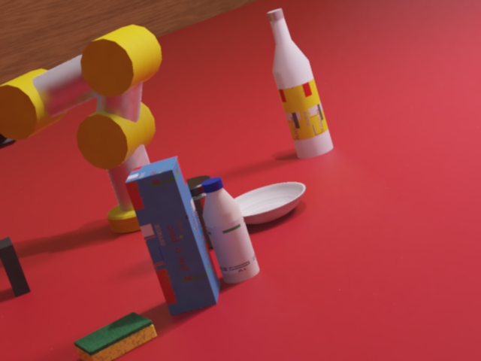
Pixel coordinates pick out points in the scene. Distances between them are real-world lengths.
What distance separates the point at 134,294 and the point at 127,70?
0.436 meters

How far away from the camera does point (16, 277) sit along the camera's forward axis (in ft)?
5.427

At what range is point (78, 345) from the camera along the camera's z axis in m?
1.291

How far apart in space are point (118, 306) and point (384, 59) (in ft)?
5.005

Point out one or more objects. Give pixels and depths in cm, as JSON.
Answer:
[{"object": "sponge", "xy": [116, 338], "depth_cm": 127.3}, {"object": "box", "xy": [173, 235], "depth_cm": 132.7}]

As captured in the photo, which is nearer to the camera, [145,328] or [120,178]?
[145,328]

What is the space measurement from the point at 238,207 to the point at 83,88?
0.513 m

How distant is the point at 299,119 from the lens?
194.0cm

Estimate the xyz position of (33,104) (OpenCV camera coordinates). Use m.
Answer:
(-0.379, -0.140, 1.765)

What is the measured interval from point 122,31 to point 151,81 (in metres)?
2.050

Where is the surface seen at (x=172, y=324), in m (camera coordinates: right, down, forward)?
(-0.094, 0.199, 1.331)

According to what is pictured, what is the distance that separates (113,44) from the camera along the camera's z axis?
5.609 feet

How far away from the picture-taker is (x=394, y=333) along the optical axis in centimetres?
110.4

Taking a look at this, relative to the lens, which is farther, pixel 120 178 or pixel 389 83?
pixel 389 83

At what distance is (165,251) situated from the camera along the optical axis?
4.378 feet

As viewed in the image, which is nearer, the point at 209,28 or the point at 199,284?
the point at 199,284

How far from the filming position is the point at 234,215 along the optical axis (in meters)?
1.390

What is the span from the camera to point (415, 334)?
1086mm
